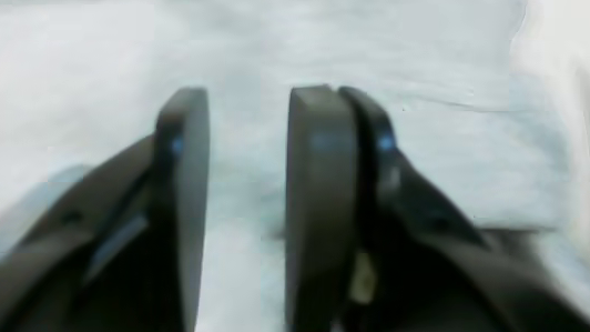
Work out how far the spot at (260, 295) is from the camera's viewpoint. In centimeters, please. about 23.2 centimeters
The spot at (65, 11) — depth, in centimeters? about 19.9 centimeters
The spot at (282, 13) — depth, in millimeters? about 246 millimeters
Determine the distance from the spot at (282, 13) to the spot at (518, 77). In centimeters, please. about 15.1 centimeters
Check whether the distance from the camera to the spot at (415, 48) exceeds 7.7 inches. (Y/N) Y
